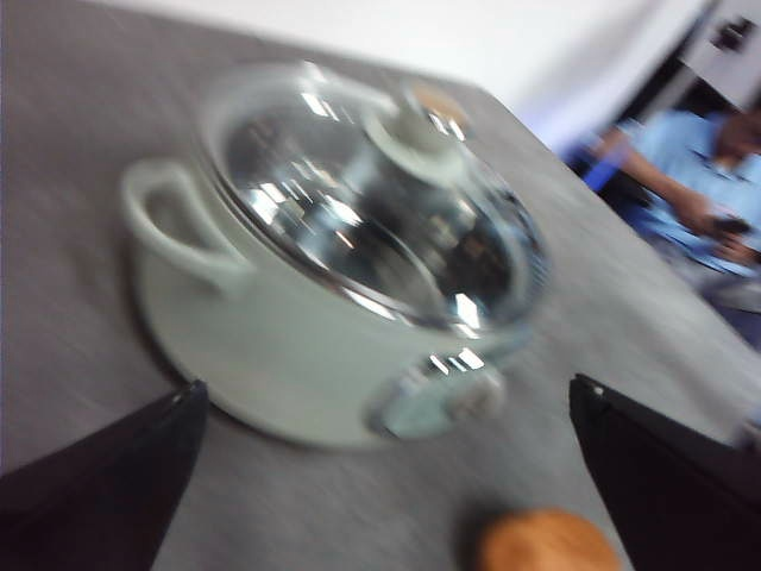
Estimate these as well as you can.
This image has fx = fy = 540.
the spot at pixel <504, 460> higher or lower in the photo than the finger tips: lower
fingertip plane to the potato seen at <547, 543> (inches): 5
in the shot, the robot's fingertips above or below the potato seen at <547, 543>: above
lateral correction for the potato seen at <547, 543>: right
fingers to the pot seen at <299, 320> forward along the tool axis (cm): 12
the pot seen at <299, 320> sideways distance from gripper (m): left by 0.04
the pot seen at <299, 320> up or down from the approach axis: down
